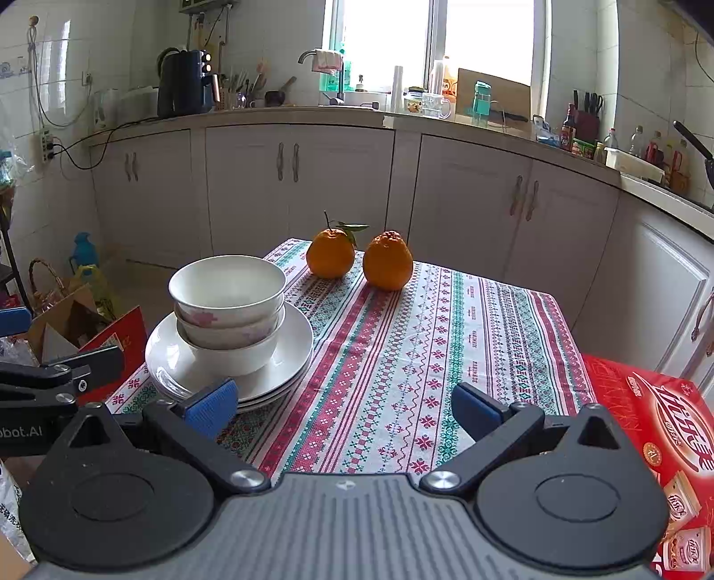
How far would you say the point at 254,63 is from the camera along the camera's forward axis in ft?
4.38

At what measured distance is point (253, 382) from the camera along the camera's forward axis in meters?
0.30

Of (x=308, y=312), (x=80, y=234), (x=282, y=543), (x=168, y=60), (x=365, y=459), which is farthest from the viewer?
(x=80, y=234)

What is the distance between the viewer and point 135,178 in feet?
4.28

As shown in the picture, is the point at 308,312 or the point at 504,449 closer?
the point at 504,449

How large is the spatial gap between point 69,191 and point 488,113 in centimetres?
205.2

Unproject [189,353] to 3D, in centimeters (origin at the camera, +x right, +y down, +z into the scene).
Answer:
(-18.2, 5.4, 35.6)

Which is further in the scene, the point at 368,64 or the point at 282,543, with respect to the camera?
the point at 368,64

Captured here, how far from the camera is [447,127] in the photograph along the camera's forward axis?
2.991 feet

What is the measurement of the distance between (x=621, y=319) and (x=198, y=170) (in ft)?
5.54

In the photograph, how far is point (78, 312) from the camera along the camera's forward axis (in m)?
0.84

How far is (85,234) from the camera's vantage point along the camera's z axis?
49.74 inches

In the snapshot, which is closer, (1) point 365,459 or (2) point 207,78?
(1) point 365,459

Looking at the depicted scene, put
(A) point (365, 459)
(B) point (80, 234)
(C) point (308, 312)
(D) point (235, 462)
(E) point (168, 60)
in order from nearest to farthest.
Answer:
1. (D) point (235, 462)
2. (A) point (365, 459)
3. (C) point (308, 312)
4. (E) point (168, 60)
5. (B) point (80, 234)

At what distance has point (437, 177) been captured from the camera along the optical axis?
1.03 m

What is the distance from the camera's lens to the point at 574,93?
101.4cm

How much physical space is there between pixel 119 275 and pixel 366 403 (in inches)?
68.93

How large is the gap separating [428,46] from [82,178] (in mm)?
1921

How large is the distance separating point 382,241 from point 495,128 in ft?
3.70

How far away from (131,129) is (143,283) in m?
0.84

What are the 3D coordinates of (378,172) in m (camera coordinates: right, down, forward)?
(0.113, -0.458, 1.075)

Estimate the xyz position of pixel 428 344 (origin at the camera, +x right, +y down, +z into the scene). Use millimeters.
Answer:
(109, 51, 431)

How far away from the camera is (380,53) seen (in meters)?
1.30
